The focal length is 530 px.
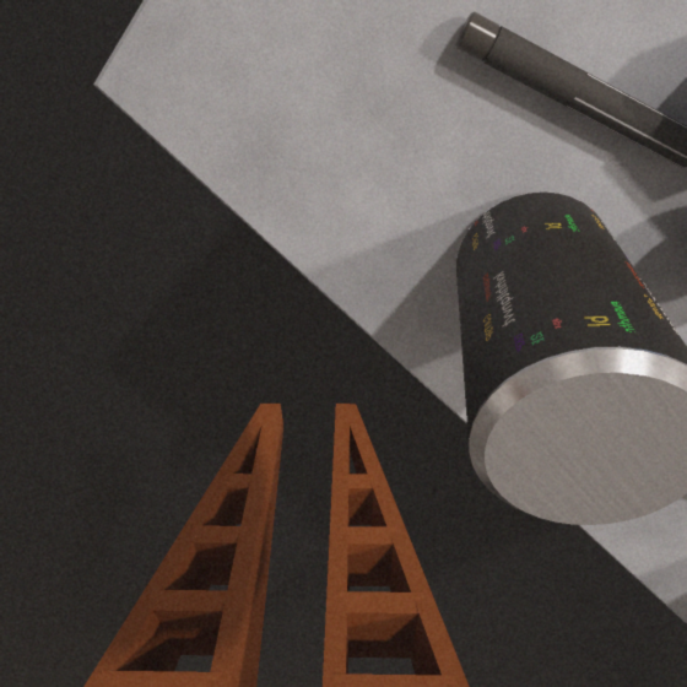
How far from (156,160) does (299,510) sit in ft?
3.675

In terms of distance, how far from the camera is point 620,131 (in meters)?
0.199

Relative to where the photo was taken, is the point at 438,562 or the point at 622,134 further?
the point at 438,562

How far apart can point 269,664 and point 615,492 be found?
2.620 metres

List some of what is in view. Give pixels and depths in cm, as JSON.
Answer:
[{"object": "marker", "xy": [573, 87], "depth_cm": 19.1}, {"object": "can", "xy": [568, 367], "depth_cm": 13.1}]

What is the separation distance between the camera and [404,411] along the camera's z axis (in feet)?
4.592

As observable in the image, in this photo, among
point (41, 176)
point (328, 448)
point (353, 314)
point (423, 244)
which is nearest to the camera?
point (423, 244)

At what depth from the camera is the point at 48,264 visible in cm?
129.1

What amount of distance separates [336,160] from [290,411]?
126.4cm

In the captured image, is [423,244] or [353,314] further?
[353,314]

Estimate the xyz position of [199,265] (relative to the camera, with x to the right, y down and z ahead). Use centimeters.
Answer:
(-33.4, -18.1, 123.3)

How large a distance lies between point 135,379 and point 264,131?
1.369 metres

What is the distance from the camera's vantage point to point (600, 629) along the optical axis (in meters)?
1.841

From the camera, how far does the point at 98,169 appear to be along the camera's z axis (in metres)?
1.134

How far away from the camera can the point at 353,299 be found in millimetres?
268

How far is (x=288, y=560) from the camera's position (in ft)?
6.118

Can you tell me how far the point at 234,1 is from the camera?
0.201 metres

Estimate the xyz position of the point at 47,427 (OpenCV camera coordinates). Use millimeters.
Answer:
(-913, 259, 1640)
